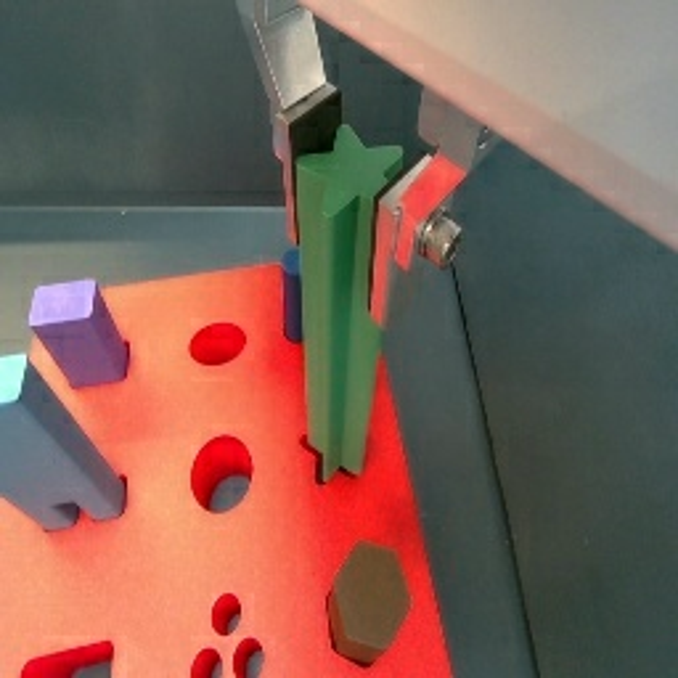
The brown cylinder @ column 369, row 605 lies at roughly one hundred sixty-seven millimetres from the camera.
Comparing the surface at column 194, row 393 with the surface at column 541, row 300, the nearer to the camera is the surface at column 194, row 393.
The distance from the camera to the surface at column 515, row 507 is two hundred seventy-eight millimetres.
